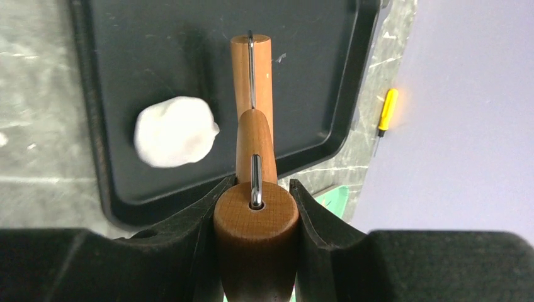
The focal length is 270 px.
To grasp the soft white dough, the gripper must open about 66 millimetres.
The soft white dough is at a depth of 221 millimetres.
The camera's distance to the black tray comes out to 201 millimetres.
